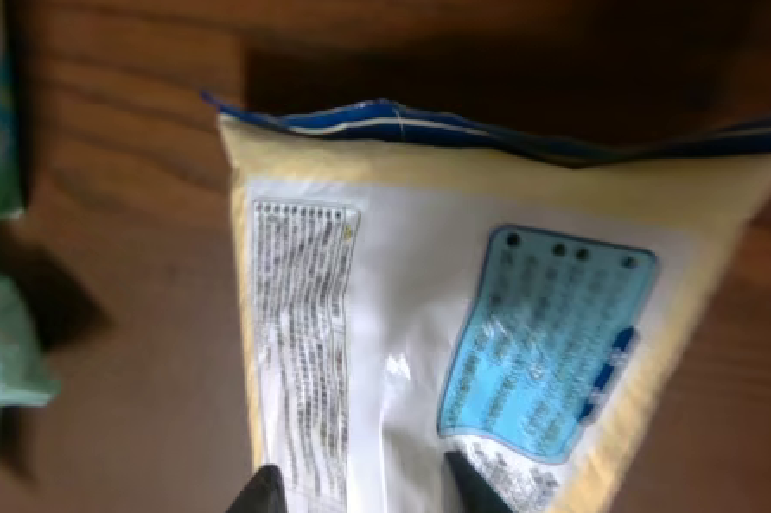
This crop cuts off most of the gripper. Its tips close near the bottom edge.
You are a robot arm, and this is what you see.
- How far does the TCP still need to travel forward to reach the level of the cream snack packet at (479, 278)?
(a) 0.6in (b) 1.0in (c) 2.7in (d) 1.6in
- d
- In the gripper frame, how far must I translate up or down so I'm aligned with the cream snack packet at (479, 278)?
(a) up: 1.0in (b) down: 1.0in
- a
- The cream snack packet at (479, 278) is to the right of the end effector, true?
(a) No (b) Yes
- b
